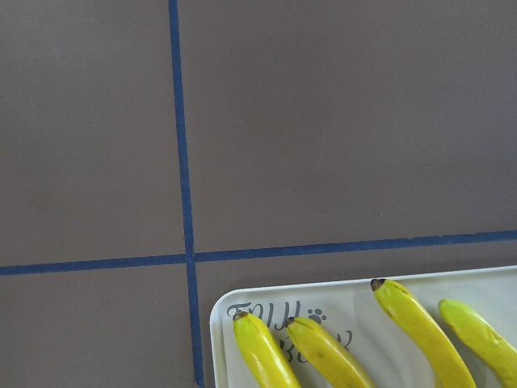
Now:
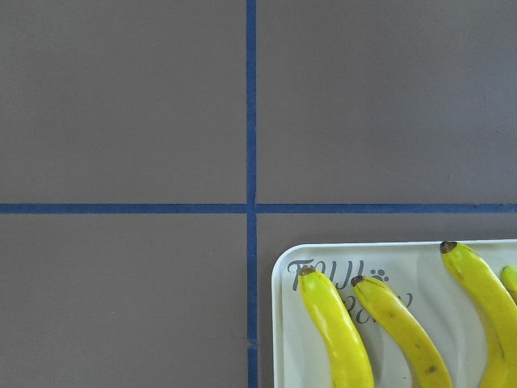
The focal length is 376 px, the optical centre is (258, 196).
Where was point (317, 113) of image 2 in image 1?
[245, 165]
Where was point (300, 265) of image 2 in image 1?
[238, 309]
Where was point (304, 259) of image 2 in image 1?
[241, 302]
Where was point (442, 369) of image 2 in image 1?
out of view
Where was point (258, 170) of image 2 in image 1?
[194, 223]
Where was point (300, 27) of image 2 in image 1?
[223, 89]
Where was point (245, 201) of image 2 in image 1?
[184, 252]
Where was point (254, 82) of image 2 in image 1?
[185, 142]
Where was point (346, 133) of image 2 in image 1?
[274, 181]
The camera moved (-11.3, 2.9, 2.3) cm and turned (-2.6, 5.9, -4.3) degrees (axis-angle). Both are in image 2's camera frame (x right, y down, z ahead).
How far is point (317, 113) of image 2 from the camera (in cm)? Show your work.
Match in image 1: (245, 165)
Lens distortion: small
Without the rotation = (245, 165) rotated by (2.6, -5.9, 4.3) degrees = (209, 145)
Parallax in x = 209 - 317 = -108 px
Pixels from centre = 209 - 258 = -49 px
Depth = (focal length · move right - pixels from centre · move ahead) / parallax = (376 · (-11.3) - (-49) · 2.3) / (-108) = (-4248.8 - (-112.7)) / (-108) = -4136.1 / (-108) = 38.3 cm
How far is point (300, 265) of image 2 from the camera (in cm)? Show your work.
Match in image 1: (238, 309)
Lens distortion: small
Without the rotation = (238, 309) rotated by (2.6, -5.9, 4.3) degrees = (192, 289)
Parallax in x = 192 - 300 = -108 px
Pixels from centre = 192 - 258 = -66 px
Depth = (focal length · move right - pixels from centre · move ahead) / parallax = (376 · (-11.3) - (-66) · 2.3) / (-108) = (-4248.8 - (-151.8)) / (-108) = -4097 / (-108) = 37.9 cm
